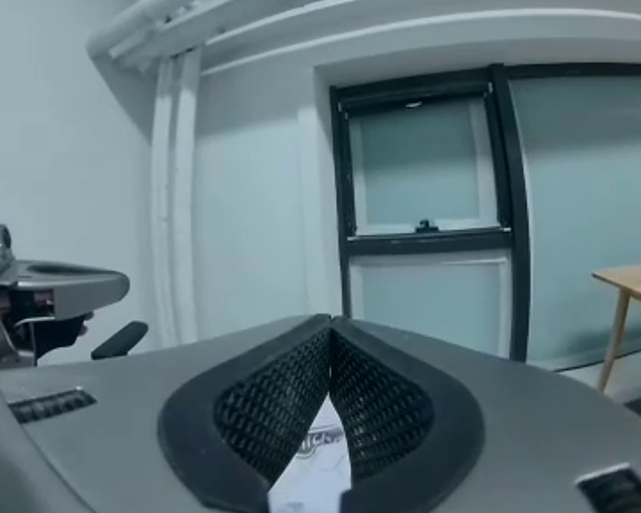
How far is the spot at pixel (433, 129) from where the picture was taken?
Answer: 121.9cm.
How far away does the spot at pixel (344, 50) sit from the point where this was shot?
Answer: 97.1cm.
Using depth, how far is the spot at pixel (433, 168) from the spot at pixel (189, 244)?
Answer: 127.4cm.
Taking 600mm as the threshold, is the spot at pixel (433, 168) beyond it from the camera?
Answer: Yes.
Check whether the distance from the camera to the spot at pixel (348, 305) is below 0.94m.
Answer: No.
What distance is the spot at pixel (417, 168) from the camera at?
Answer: 129.5cm.
